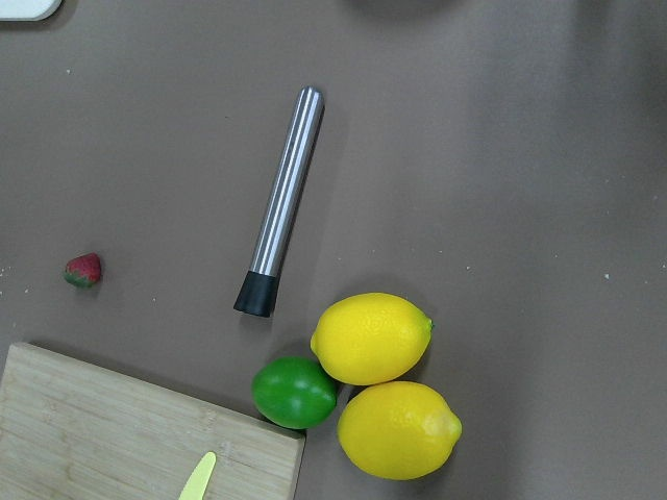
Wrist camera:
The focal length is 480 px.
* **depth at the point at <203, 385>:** 17.3 in
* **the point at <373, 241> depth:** 16.1 in
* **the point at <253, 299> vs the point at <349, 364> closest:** The point at <349, 364>
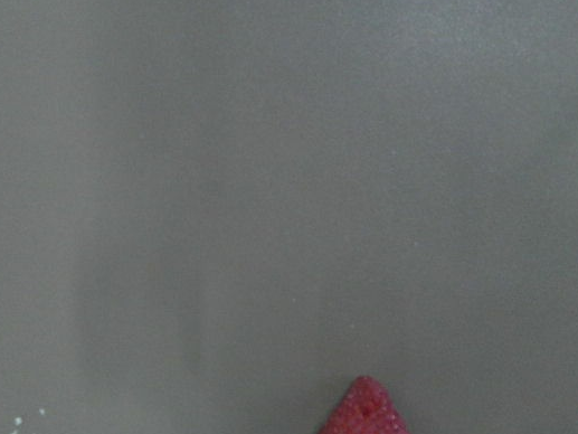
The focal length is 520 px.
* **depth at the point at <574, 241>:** 6.8 in
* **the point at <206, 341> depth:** 7.2 in
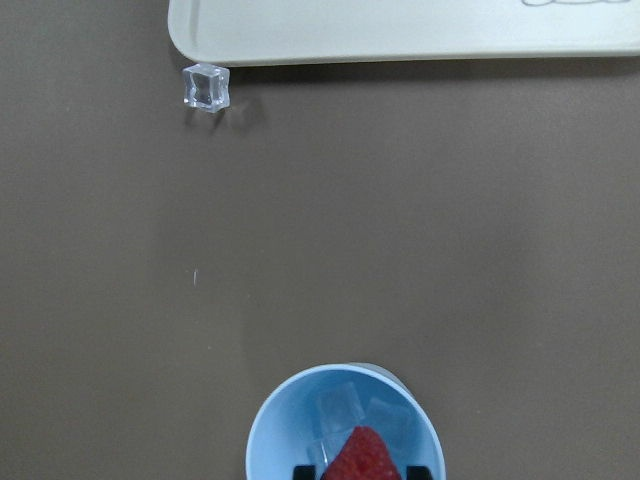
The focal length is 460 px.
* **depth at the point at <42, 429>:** 11.5 in
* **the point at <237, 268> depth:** 11.1 in
